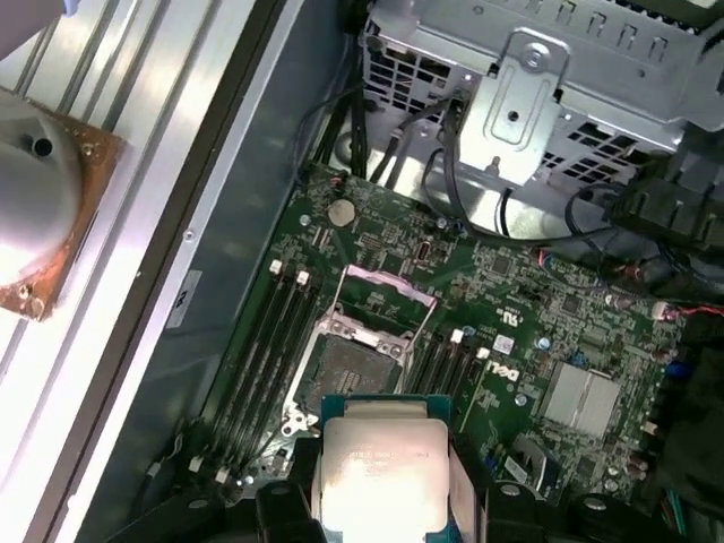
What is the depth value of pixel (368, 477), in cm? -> 14.8 centimeters.
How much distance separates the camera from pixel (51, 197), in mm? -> 318 millimeters.
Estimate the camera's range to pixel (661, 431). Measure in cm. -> 30.9 centimeters.
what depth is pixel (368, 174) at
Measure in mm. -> 350 millimeters.
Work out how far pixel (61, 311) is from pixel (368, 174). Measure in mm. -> 264 millimeters.
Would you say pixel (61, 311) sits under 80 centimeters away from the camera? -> Yes.
